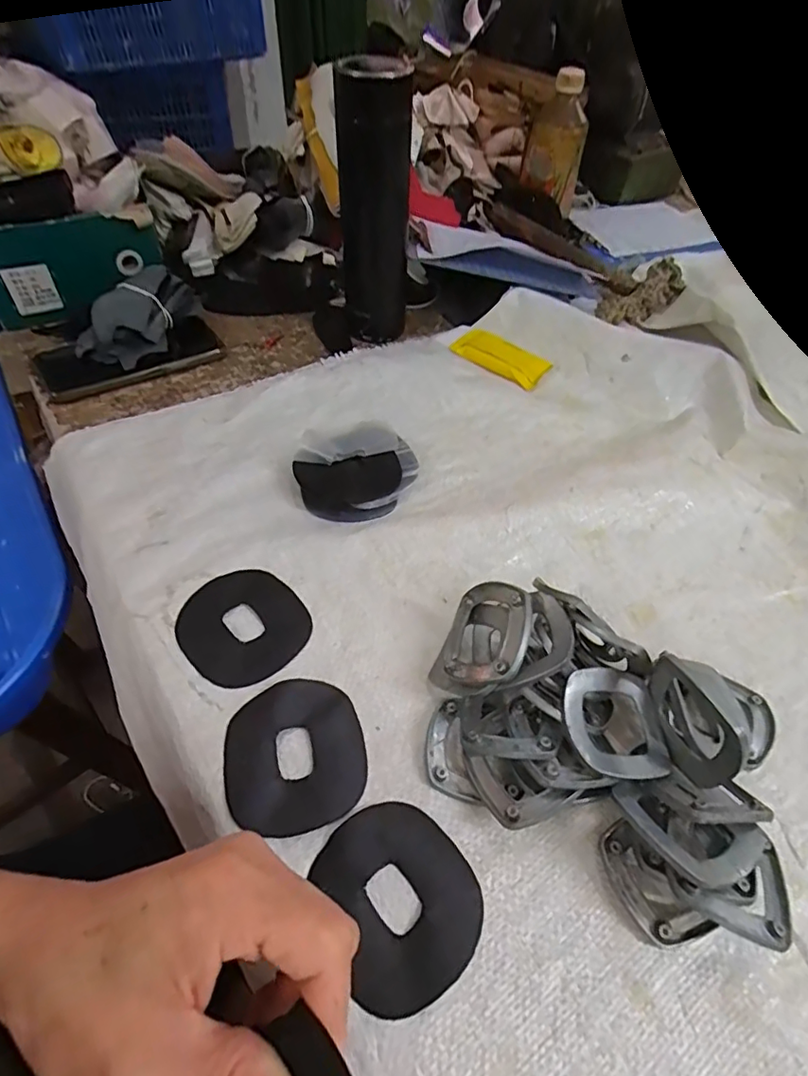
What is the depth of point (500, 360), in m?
0.566
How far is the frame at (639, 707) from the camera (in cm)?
29.3
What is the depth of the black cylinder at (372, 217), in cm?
52.0
